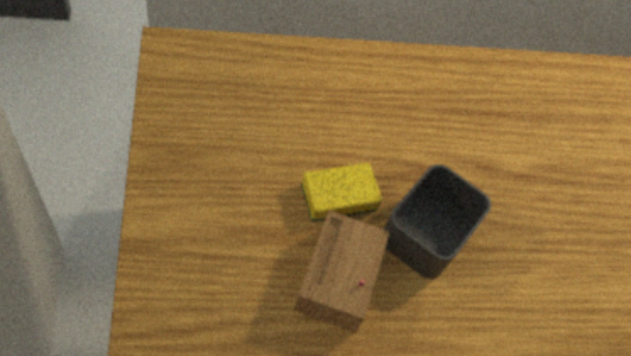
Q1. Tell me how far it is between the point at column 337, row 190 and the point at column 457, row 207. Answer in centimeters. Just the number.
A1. 16

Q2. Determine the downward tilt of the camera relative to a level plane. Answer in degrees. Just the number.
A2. 58

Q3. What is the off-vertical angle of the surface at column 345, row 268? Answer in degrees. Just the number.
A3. 90

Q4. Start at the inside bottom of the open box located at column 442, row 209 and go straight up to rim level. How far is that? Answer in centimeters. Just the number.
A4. 5

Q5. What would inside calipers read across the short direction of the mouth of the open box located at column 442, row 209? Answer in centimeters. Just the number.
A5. 8

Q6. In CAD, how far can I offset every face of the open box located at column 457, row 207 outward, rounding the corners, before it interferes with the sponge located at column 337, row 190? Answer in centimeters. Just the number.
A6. 2

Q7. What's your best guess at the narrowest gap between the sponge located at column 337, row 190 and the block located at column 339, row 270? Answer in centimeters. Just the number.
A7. 1

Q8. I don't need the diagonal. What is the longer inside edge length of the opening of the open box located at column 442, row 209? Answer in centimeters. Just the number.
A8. 11

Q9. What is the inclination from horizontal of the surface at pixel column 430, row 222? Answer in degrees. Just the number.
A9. 0

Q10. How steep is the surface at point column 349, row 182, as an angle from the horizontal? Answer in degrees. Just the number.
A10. 0

